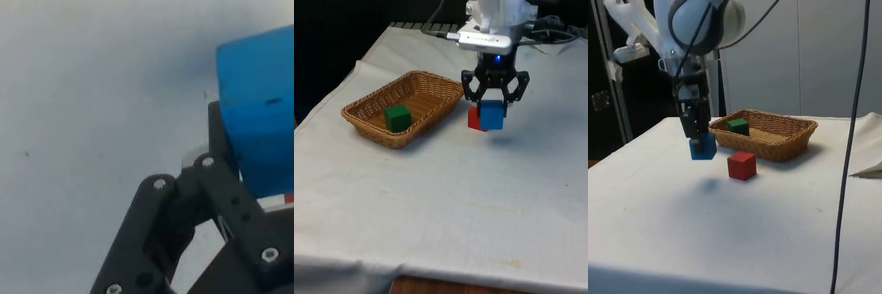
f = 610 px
Checking point column 109, row 79 against point column 23, row 193, the farther from the camera turns out to be point column 23, row 193.
From the look of it, point column 106, row 61 is 33.8 cm from the camera.
Out of point column 200, row 115 and point column 48, row 248, the one further from the camera is point column 48, row 248.
Relative to the camera, point column 87, row 45 sits at a depth of 33.3 cm.
The distance between the lens and point column 153, row 84 is 34.5 cm.
